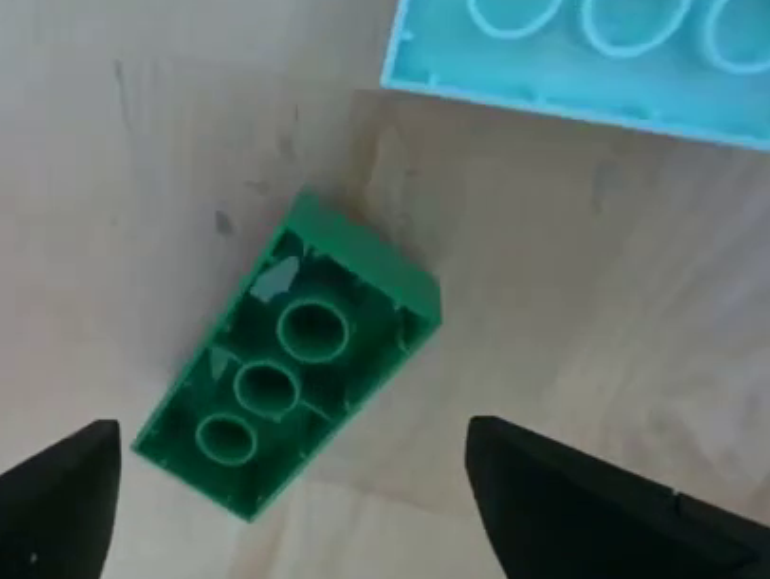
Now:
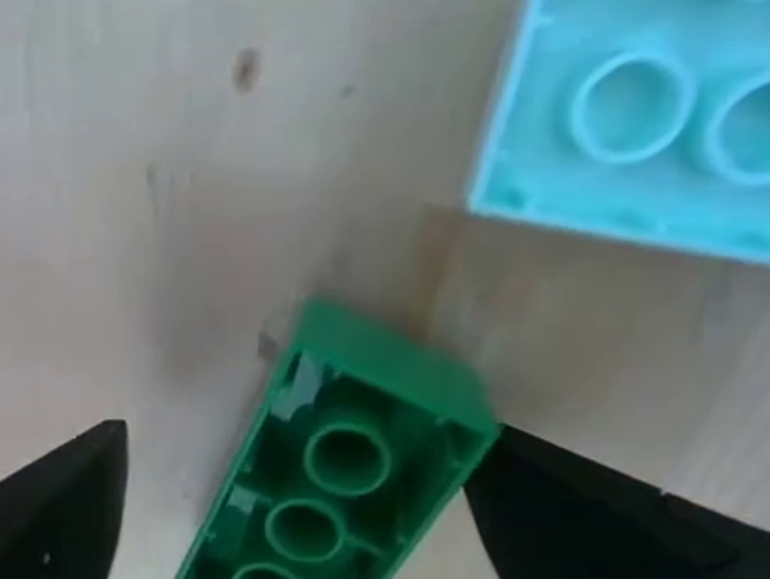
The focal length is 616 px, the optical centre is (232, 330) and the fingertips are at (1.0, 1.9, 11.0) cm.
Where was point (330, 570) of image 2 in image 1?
[283, 425]
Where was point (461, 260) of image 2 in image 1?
[391, 140]
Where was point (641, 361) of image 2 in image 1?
[548, 230]
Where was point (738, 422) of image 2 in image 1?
[632, 287]
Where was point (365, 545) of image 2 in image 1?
[314, 408]
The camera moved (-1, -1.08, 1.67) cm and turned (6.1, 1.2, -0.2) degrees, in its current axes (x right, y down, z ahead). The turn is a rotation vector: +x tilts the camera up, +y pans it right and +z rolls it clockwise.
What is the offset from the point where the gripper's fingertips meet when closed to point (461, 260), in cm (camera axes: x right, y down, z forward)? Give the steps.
Match in image 1: (391, 140)
Lens distortion: small
Corrected for the turn = (391, 140) rotated by (-6.1, -1.2, 0.2) degrees = (374, 211)
Disparity in x = 374 - 461 = -87 px
Pixels from centre = 374 - 232 = 142 px
Depth = (focal length * move right - pixels from centre * move ahead) / disparity = (616 * (-1) - 142 * 1.67) / (-87) = (-616 - 237.14) / (-87) = -853.14 / (-87) = 9.8 cm
Right of the camera = (x - centre x) * depth / focal length = (461 - 232) * 9.8 / 616 = 3.6 cm
Down from the camera = (y - centre y) * depth / focal length = (260 - 330) * 9.8 / 616 = -1.1 cm
From the fingertips = (right, down, depth) - fingertips = (3.6, -1.1, 9.8) - (1.0, 1.9, 11.0) = (2.6, -3.0, -1.2) cm
Would the fingertips close on that exact spot? no
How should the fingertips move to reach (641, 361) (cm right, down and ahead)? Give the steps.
Match in image 1: (548, 230)
Lens distortion: small
Corrected for the turn = (548, 230) rotated by (-6.1, -1.2, 0.2) degrees = (529, 298)
Disparity in x = 529 - 641 = -112 px
Pixels from centre = 529 - 232 = 297 px
Depth = (focal length * move right - pixels from centre * move ahead) / disparity = (616 * (-1) - 297 * 1.67) / (-112) = (-616 - 495.99) / (-112) = -1111.99 / (-112) = 9.9 cm
Right of the camera = (x - centre x) * depth / focal length = (641 - 232) * 9.9 / 616 = 6.6 cm
Down from the camera = (y - centre y) * depth / focal length = (361 - 330) * 9.9 / 616 = 0.5 cm
From the fingertips = (right, down, depth) - fingertips = (6.6, 0.5, 9.9) - (1.0, 1.9, 11.0) = (5.6, -1.4, -1.1) cm
Would the fingertips close on that exact spot? no
